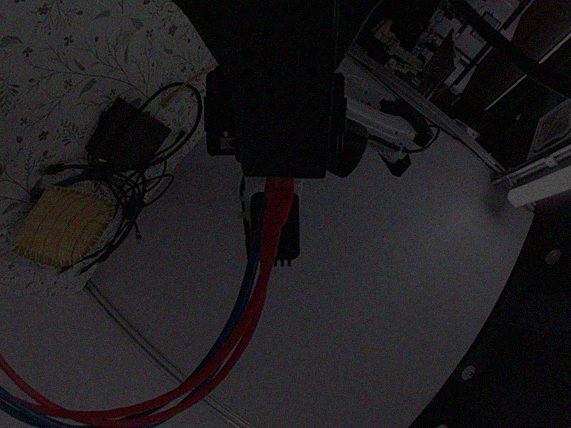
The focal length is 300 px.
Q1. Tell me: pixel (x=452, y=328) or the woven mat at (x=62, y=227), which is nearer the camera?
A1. the woven mat at (x=62, y=227)

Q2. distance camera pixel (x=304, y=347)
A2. 70.7 cm

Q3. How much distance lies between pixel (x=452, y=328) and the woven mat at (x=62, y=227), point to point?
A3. 95.1 cm

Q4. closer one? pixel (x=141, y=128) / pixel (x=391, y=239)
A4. pixel (x=141, y=128)

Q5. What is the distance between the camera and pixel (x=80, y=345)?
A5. 50.4 cm

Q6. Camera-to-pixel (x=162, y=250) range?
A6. 74.5 cm

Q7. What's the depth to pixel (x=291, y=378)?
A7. 69.2 cm

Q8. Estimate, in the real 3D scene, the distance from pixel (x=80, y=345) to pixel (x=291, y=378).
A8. 50.5 cm

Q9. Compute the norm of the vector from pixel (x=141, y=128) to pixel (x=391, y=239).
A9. 63.3 cm

